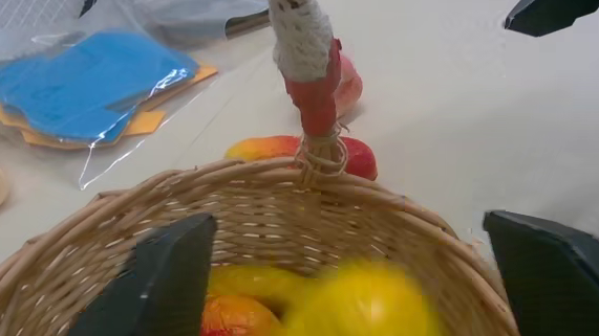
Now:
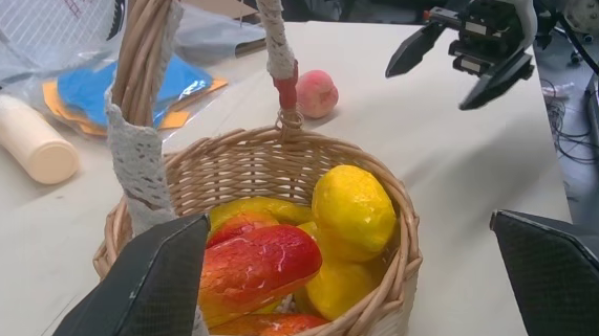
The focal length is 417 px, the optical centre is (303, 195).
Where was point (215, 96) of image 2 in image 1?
[201, 89]
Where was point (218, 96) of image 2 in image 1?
[205, 89]
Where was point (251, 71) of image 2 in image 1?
[248, 56]
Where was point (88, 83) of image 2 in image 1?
[34, 77]
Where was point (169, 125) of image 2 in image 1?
[136, 130]
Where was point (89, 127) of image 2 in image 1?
[32, 134]
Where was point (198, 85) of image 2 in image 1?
[178, 75]
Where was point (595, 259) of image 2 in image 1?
on the gripper
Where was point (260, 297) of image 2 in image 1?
out of view
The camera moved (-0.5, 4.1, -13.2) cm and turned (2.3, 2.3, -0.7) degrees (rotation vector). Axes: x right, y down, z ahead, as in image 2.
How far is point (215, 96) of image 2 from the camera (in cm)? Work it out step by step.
Same point in image 1: (201, 89)
Lens distortion: small
Without the rotation = (201, 89) rotated by (-2.3, -2.3, 0.7) degrees = (185, 104)
Shift in x = 185 - 215 = -30 px
Pixels from centre = 185 - 303 = -118 px
Depth = (focal length · move right - pixels from centre · move ahead) / shift = (417 · (-0.5) - (-118) · (-13.2)) / (-30) = (-208.5 - 1557.6) / (-30) = -1766.1 / (-30) = 58.9 cm
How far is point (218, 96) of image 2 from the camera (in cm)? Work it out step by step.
Same point in image 1: (205, 89)
Lens distortion: small
Without the rotation = (205, 89) rotated by (-2.3, -2.3, 0.7) degrees = (189, 104)
Shift in x = 189 - 218 = -29 px
Pixels from centre = 189 - 303 = -114 px
Depth = (focal length · move right - pixels from centre · move ahead) / shift = (417 · (-0.5) - (-114) · (-13.2)) / (-29) = (-208.5 - 1504.8) / (-29) = -1713.3 / (-29) = 59.1 cm
